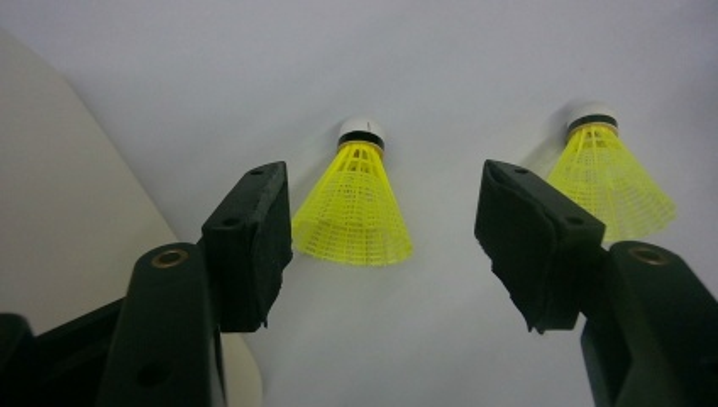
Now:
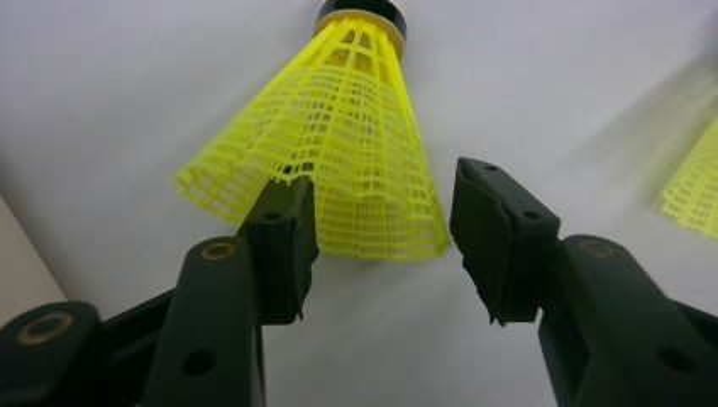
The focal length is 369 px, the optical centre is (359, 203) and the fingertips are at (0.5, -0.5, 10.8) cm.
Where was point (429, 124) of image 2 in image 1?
[400, 191]
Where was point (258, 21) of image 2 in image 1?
[303, 140]
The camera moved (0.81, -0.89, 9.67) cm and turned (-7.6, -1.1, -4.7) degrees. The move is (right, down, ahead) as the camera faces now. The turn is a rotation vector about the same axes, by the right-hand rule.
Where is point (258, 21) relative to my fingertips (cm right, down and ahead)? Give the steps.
In image 1: (303, 140)
Lens distortion: small
Corrected for the turn = (303, 140) rotated by (7.6, 1.1, 4.7) degrees = (316, 84)
Shift in y = 84 - 21 = 63 px
Pixels from centre = 84 - 203 = -119 px
Depth = (focal length * move down - pixels from centre * move ahead) / shift = (369 * (-0.89) - (-119) * 9.67) / 63 = (-328.41 - (-1150.73)) / 63 = 822.32 / 63 = 13.1 cm
Right of the camera = (x - centre x) * depth / focal length = (258 - 359) * 13.1 / 369 = -3.6 cm
Down from the camera = (y - centre y) * depth / focal length = (21 - 203) * 13.1 / 369 = -6.5 cm
Offset = (right, down, depth) - fingertips = (-3.6, -6.5, 13.1) - (0.5, -0.5, 10.8) = (-4.1, -6.0, 2.3) cm
Between the fingers? no
